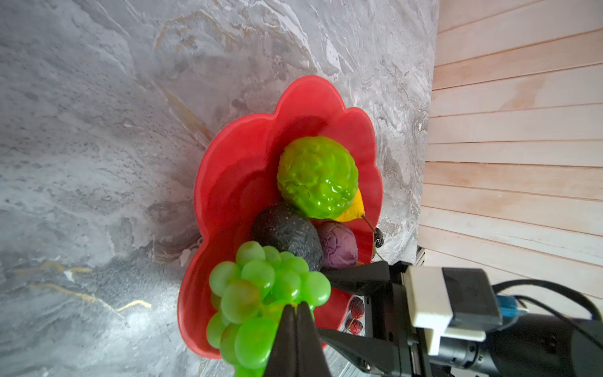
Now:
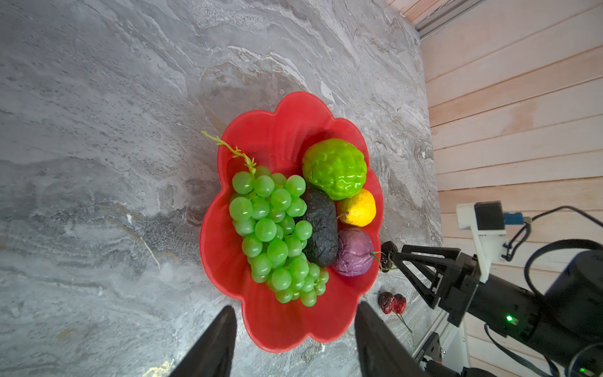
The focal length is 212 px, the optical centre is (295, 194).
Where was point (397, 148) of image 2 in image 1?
[397, 123]
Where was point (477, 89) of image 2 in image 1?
[490, 53]
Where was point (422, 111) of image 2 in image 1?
[428, 73]
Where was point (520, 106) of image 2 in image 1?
[528, 80]
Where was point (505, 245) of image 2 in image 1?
moved
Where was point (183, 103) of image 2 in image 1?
[130, 89]
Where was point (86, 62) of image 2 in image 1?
out of view
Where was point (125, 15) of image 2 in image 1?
out of view
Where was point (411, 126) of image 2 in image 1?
[414, 94]
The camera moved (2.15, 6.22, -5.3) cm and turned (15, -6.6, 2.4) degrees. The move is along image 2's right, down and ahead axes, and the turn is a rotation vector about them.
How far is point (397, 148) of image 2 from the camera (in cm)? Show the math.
In image 1: (397, 123)
Lens distortion: small
With the camera's turn undone = (397, 123) rotated by (-15, 6.6, -2.4) degrees = (420, 174)
Disparity in y = 174 - 148 = 26 px
Pixels from centre = 174 - 194 = -20 px
Depth = (focal length × move down - pixels from centre × move ahead) / disparity = (212 × 6.22 - (-20) × (-5.3)) / 26 = (1318.64 - 106) / 26 = 1212.64 / 26 = 46.6 cm
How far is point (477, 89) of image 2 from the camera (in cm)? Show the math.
In image 1: (490, 53)
Lens distortion: small, but non-square pixels can throw off triangulation
Depth ≈ 55.9 cm
